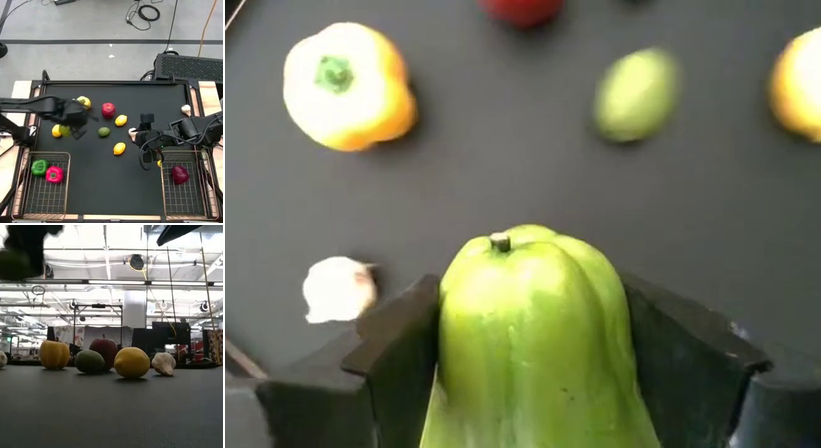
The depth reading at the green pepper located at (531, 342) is 79 mm.
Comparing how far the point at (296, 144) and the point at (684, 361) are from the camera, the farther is the point at (296, 144).
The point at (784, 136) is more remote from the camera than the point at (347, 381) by 244 mm.
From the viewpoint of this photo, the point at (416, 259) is 316 mm away.
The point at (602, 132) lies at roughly 305 mm from the camera.
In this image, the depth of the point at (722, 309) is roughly 305 mm.
